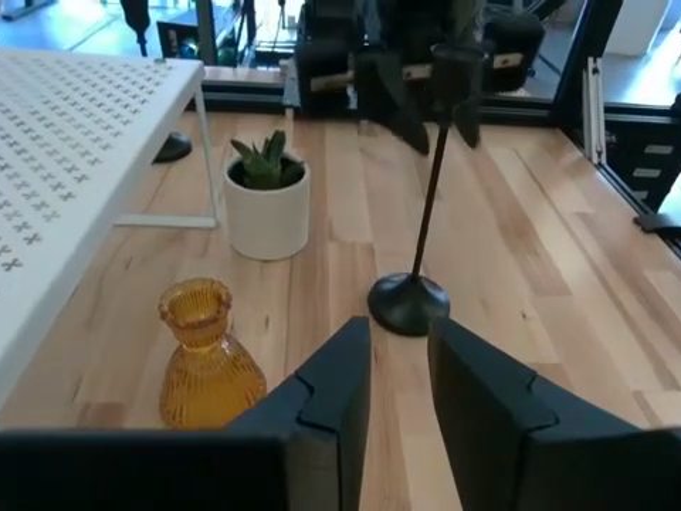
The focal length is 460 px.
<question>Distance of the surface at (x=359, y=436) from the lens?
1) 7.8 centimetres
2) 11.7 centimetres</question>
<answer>1</answer>
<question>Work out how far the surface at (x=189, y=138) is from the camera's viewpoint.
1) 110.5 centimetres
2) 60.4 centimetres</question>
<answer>2</answer>
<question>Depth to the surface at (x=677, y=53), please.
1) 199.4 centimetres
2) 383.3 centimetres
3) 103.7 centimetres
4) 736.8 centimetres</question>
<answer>2</answer>
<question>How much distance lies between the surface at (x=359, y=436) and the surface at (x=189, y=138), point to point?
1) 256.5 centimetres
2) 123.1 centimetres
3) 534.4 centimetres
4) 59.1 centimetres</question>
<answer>4</answer>
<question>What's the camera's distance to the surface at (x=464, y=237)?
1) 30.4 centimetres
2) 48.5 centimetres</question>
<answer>2</answer>
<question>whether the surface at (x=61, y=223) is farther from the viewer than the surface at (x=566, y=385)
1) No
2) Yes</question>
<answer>1</answer>
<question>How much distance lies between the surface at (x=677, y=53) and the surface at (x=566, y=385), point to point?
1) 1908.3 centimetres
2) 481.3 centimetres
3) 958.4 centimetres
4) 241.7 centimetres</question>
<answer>2</answer>
